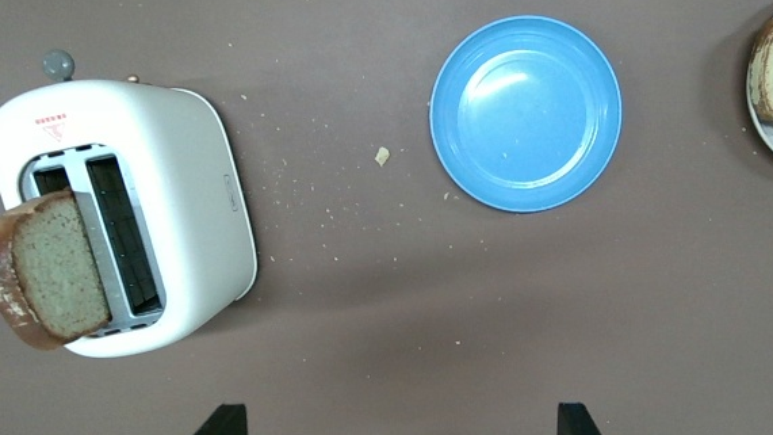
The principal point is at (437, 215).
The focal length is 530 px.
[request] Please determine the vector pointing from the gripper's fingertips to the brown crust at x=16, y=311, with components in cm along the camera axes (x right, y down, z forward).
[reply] (-26.8, 0.1, 18.0)
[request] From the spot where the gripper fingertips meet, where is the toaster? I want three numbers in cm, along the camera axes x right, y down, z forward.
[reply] (-21.9, -11.3, 23.7)
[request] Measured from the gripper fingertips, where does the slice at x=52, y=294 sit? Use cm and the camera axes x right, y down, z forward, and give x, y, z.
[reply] (-26.2, -0.6, 20.3)
